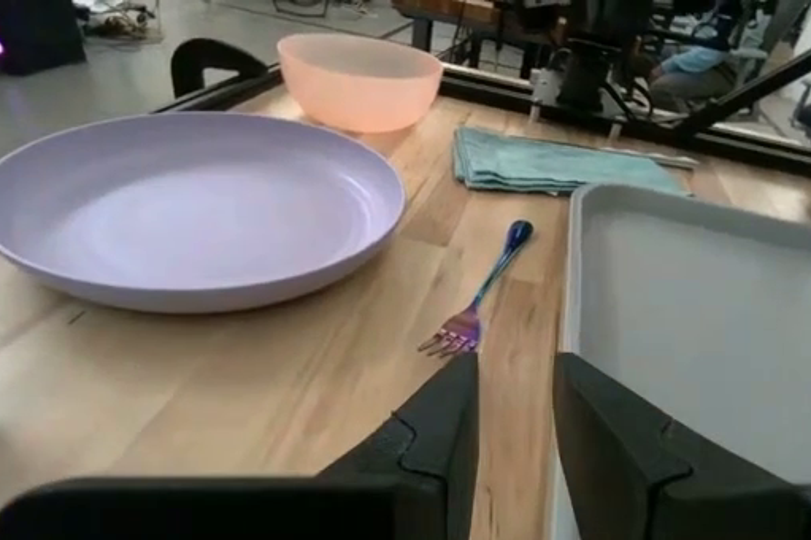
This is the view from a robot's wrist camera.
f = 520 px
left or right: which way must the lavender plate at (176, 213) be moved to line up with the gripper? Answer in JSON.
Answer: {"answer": "right"}
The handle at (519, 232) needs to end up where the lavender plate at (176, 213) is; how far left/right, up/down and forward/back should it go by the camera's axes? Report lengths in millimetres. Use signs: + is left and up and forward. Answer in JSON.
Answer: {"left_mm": 242, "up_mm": 7, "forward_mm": -55}
